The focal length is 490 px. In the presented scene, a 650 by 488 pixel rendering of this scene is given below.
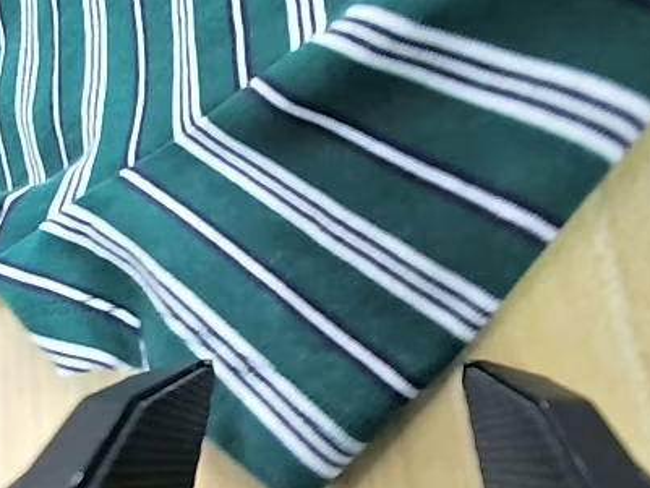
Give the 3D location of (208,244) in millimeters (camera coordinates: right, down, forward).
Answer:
(-30, 0, 126)

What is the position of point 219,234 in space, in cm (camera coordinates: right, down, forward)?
(-2.6, -0.2, 12.5)

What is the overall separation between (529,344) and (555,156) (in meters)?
0.036

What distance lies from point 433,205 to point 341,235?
0.070ft

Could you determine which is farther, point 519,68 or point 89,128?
point 89,128

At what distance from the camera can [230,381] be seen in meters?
0.116

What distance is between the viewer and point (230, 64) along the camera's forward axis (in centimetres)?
14.3

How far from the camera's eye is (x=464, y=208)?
100 millimetres

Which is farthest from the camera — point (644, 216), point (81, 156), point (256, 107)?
point (81, 156)

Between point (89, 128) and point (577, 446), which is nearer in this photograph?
point (577, 446)

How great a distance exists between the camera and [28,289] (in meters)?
0.150

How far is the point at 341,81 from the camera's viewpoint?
111 mm

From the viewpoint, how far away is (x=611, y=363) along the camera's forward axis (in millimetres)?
87

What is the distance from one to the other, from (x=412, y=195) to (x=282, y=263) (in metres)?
0.034

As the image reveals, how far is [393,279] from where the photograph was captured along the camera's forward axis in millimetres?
105

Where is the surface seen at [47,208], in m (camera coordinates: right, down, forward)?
(-0.092, -0.011, 0.168)

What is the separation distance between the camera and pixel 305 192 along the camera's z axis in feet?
0.380

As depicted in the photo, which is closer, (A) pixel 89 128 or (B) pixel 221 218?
(B) pixel 221 218

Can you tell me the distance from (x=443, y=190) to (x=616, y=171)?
1.22 inches

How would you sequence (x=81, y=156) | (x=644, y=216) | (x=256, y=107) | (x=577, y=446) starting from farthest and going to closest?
(x=81, y=156) > (x=256, y=107) > (x=644, y=216) > (x=577, y=446)

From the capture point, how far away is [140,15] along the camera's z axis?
168 millimetres

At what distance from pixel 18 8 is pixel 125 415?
20.6 centimetres

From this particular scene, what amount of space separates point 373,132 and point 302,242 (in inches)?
1.13
